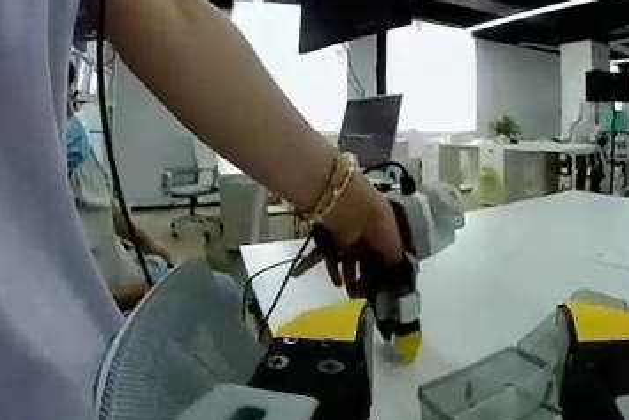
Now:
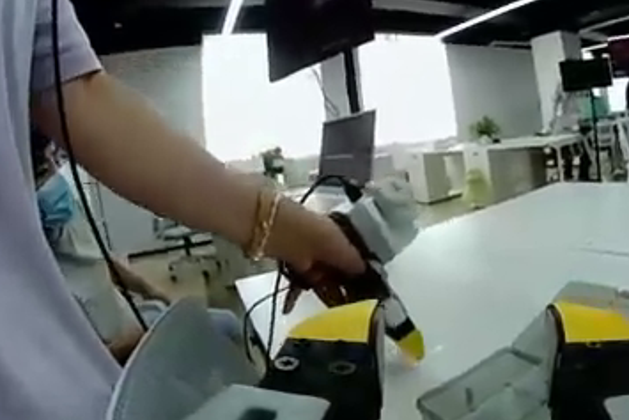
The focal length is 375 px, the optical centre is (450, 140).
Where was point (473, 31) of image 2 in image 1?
[505, 29]
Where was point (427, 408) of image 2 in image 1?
[428, 397]
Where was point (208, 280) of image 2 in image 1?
[208, 242]
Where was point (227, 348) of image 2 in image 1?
[228, 310]
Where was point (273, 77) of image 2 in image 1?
[303, 49]
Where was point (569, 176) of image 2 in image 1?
[581, 186]
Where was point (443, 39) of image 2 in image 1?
[474, 34]
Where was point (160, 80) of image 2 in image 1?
hidden
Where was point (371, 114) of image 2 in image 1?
[397, 98]
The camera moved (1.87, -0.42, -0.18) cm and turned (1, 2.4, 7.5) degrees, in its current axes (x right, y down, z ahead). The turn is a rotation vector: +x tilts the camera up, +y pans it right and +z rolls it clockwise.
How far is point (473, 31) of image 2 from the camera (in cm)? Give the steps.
Match in image 1: (505, 29)
Lens distortion: small
Corrected for the turn = (505, 29) rotated by (-1, -2.4, -7.5) degrees = (474, 31)
Disparity in x = 474 - 473 = 1 px, too small to triangulate
Depth: about 583.1 cm
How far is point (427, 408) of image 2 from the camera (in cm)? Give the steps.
Match in image 1: (428, 397)
Lens distortion: too large to triangulate
Depth: about 25.1 cm
